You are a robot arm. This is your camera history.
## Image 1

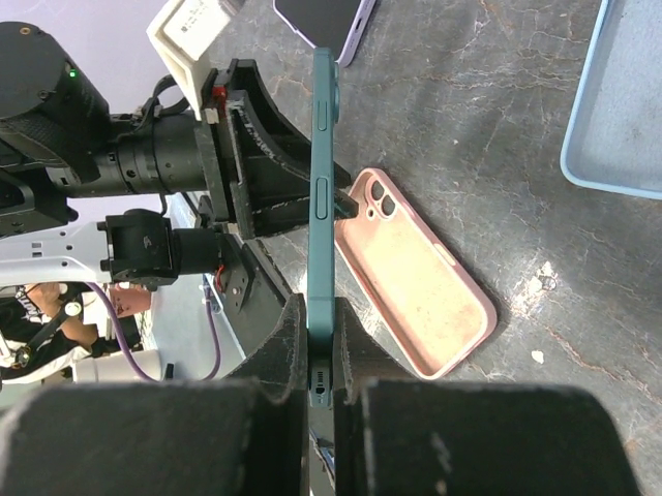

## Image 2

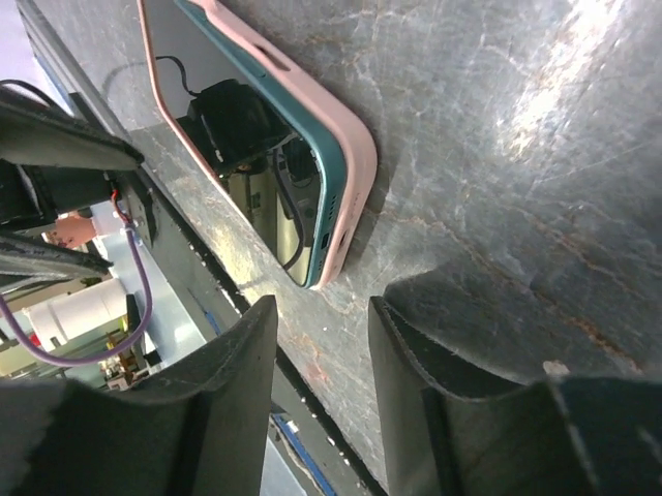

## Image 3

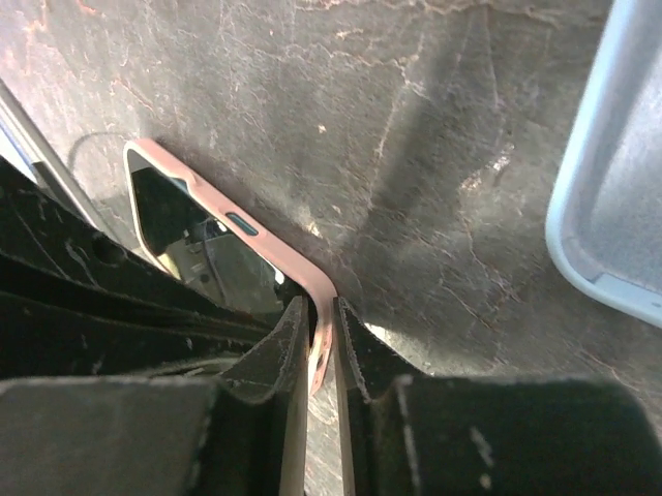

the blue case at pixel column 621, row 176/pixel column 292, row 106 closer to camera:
the blue case at pixel column 621, row 176
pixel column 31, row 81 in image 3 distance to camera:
35 cm
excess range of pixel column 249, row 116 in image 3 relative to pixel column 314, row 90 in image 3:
3 cm
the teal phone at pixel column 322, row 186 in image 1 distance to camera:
13 cm
